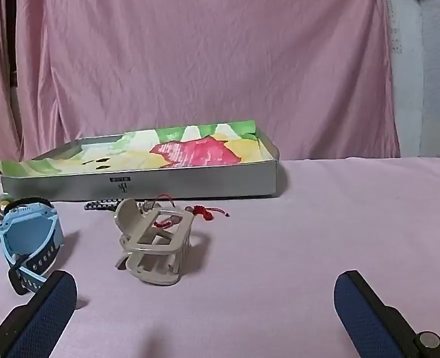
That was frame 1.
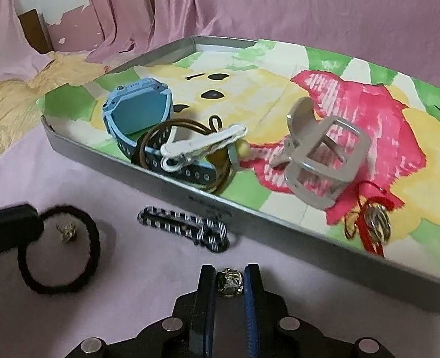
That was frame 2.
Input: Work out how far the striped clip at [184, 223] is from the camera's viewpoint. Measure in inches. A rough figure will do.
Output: The striped clip at [184, 223] sits about 6 in away.
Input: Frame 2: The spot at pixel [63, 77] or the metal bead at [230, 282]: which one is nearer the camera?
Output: The metal bead at [230, 282] is closer.
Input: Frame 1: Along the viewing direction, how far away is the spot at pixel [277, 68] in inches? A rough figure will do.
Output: I'd say 43 in.
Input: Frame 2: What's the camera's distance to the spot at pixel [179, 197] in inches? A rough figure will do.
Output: Its depth is about 5 in.
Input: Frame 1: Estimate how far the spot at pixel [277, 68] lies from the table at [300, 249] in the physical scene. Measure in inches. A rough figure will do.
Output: Best guess: 39 in.
